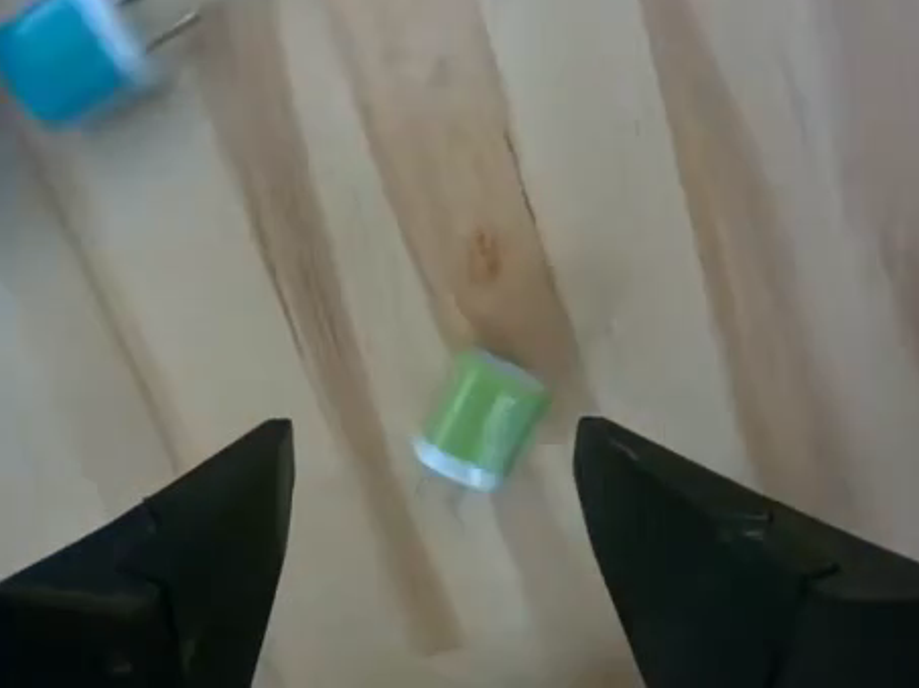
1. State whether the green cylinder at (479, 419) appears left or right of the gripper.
right
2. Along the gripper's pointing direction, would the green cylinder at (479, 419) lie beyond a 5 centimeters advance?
Yes.
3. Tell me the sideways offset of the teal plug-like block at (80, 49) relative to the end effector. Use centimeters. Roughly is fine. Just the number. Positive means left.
+9
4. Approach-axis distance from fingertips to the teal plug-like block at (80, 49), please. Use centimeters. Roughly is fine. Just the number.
9
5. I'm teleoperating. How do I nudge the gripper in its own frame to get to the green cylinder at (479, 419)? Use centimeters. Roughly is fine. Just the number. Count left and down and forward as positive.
-2, +4, +8
